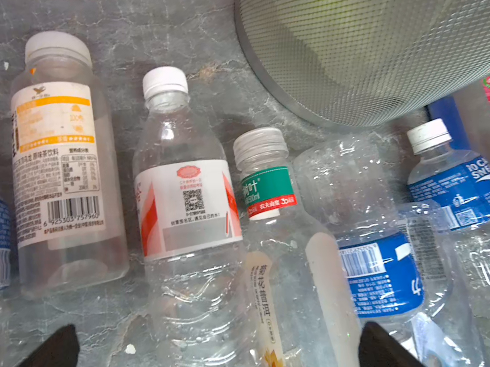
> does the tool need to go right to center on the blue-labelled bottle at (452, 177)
Yes.
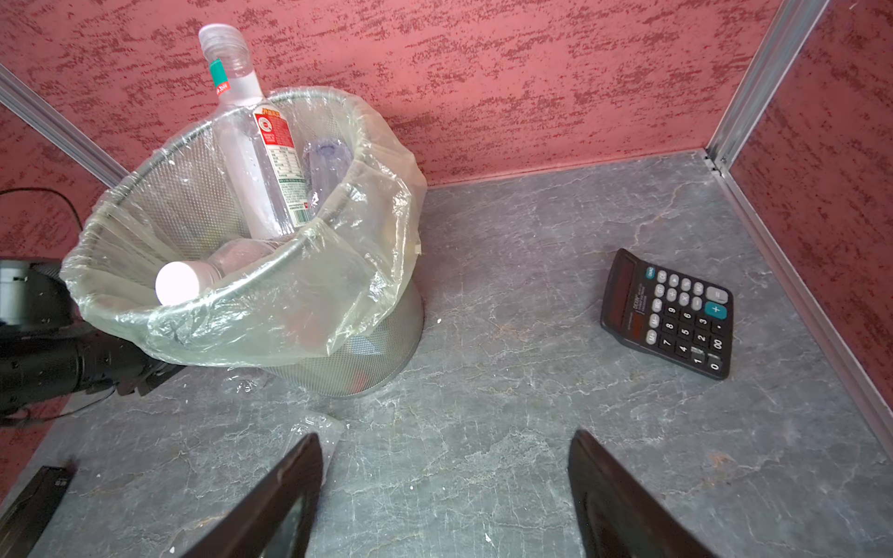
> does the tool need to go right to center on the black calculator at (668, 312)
Yes.
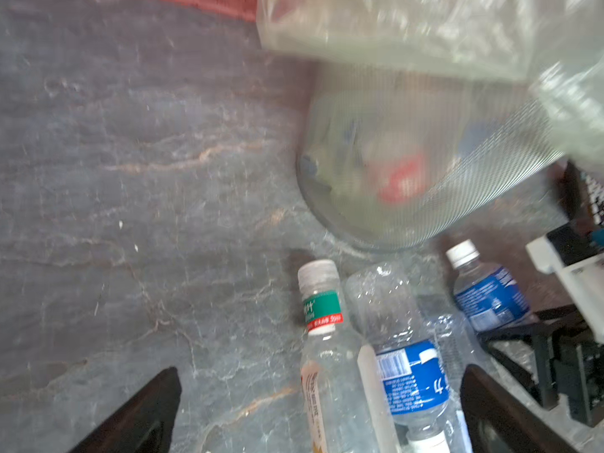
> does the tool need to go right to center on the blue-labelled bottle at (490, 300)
Yes.
